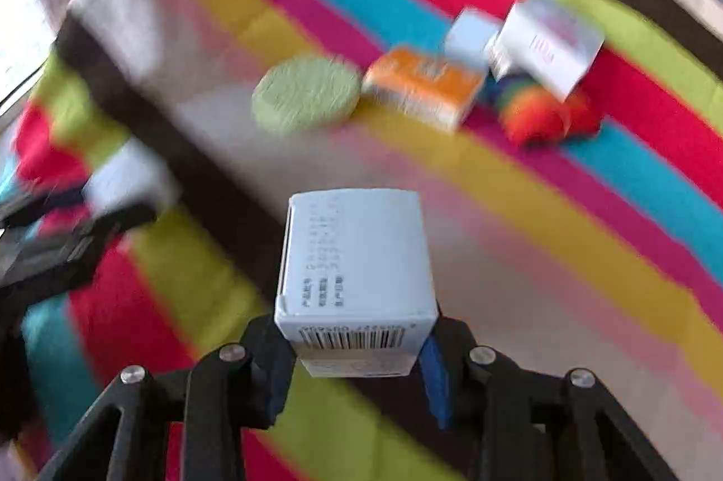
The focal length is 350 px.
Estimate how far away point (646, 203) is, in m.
0.190
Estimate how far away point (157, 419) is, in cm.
6.2
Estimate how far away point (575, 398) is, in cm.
6.0
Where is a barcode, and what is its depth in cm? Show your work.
Position in the image: (352, 338)
Edge pixels: (302, 338), (403, 337)
Size in the image = sqrt((403 - 302)^2 + (338 - 337)^2) = 101 px
Real size: about 2.9 cm
Depth = focal length * real size / size in the image = 350 * 2.9 / 101 = 10.0 cm
